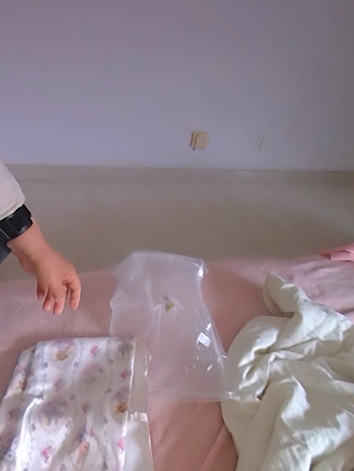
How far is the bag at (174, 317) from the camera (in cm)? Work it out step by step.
Edge pixels: (167, 253), (167, 398)
Physical size ~ 30.2 cm
Apparent size = 398 - 253 = 145 px
Focal length ~ 310 px
Depth = focal length * physical size / apparent size = 310 * 30.2 / 145 = 64.6 cm
